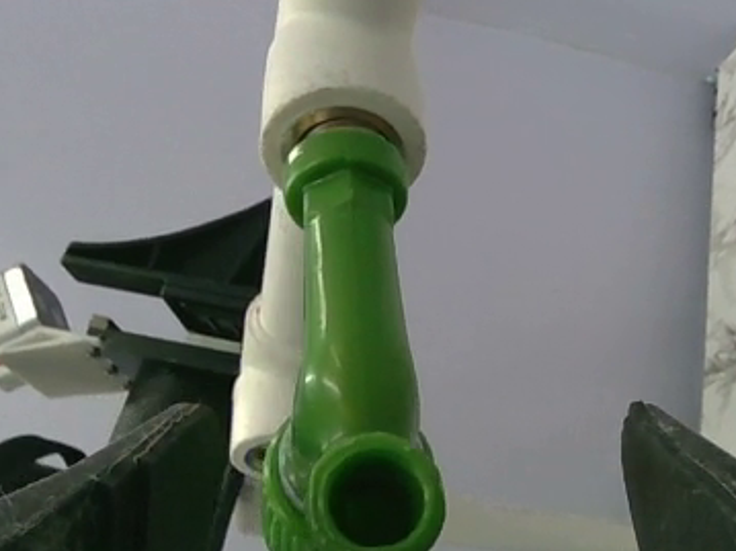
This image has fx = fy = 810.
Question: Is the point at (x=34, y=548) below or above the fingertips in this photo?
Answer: below

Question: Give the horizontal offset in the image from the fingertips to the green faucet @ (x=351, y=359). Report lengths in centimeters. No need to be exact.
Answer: left 1

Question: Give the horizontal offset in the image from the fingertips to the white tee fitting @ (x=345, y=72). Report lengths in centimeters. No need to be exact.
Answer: left 2

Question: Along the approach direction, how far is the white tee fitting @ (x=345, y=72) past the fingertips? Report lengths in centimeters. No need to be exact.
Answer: 9

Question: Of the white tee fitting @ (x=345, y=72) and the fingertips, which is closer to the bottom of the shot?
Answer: the fingertips

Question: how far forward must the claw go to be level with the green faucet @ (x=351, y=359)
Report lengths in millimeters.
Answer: 6

